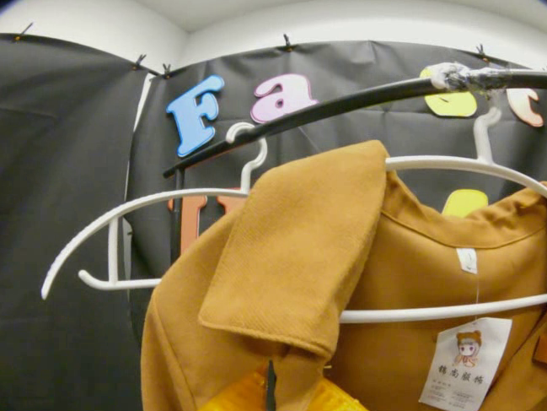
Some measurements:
1. Tell me the distance from the viewpoint to the brown garment near (418,275). Answer in a sentence.
I'd estimate 5.4in.
2. What's the distance to the white tag near (465,364) from the camera position? Tell me briefly.
Estimated at 4.6in.
3. Compare the depth of the surface at (246,155) and the surface at (281,297); which is closer to the camera? Answer in a sentence.
It's the surface at (281,297).
4. Length of the straight line joining the dark rail near (384,94) and the surface at (409,286)? Answer in a sentence.
My estimate is 6.0in.
5. From where this photo was taken, how far away is the surface at (447,246)? Answer in a sentence.
I'd estimate 5.6in.
6. What's the camera depth reading for the dark rail near (384,94)? Tell me briefly.
About 6.8in.
7. Does the surface at (76,245) appear deeper in the image than the surface at (194,359)? Yes or no?
yes
8. How far does the camera sit from the surface at (220,69)? Tell me briefly.
35.3in or so.
